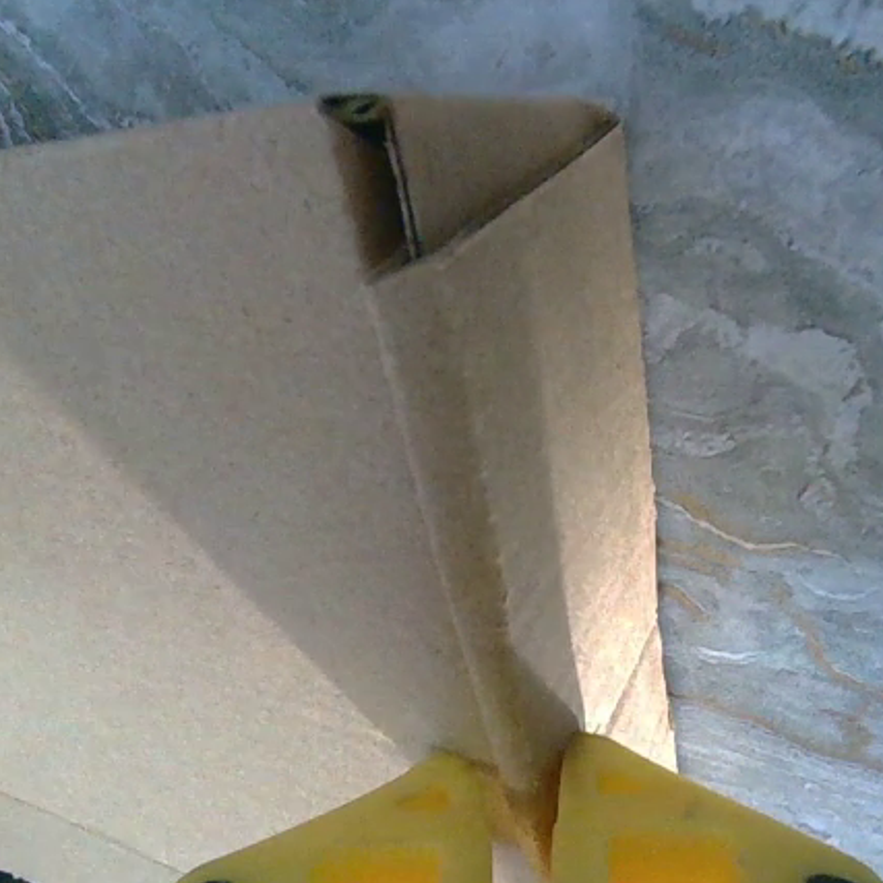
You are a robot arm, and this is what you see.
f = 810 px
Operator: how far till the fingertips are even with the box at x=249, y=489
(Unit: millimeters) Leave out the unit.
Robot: 12
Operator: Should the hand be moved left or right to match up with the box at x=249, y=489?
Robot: left
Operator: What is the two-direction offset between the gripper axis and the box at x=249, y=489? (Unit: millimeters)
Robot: left: 30, then up: 33
